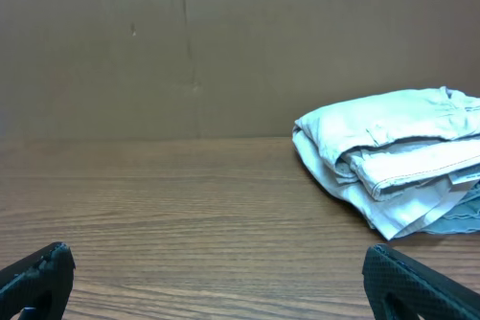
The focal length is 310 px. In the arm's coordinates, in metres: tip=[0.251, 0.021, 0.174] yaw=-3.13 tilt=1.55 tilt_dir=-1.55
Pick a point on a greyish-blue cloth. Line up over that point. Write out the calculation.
Greyish-blue cloth: at (479, 208)
Spot straight below the gripper: below the picture
Gap right in the picture: about 0.291 m
Gap up in the picture: about 0.225 m
Picture right, in the arm's axes = (cos(yaw), sin(yaw)) = (cos(-3.13), sin(-3.13)) = (-1.000, -0.012)
Picture up, in the arm's axes = (-sin(yaw), cos(yaw)) = (0.012, -1.000)
Move = gap right * picture right + gap up * picture up = 0.291 * (-1.000, -0.012) + 0.225 * (0.012, -1.000) = (-0.288, -0.228) m
Goal = tip + move = (0.251, 0.021) + (-0.288, -0.228) = (-0.037, -0.207) m
Length of the move = sqrt((-0.288)^2 + (-0.228)^2) = 0.367 m
Lined up before moving (within 0.02 m)? 0.367 >= 0.02, so no
